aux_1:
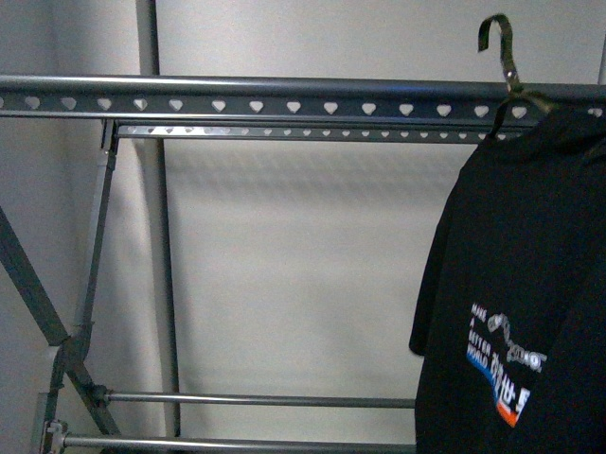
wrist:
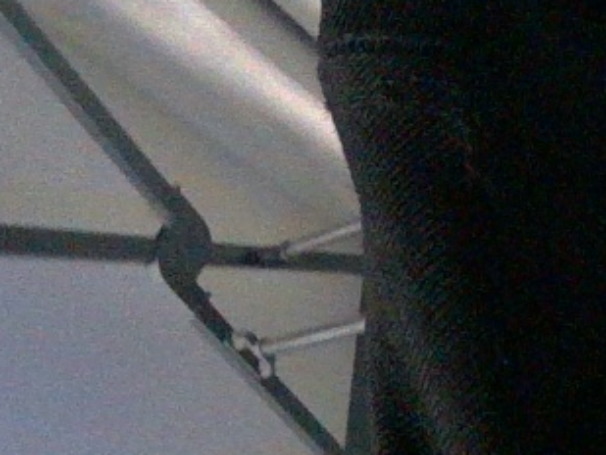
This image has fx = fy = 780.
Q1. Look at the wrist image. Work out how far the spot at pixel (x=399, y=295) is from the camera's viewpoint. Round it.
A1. 0.07 metres

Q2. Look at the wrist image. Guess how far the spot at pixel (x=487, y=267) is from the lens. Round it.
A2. 0.07 metres

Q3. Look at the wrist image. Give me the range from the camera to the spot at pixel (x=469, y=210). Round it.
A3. 0.07 metres

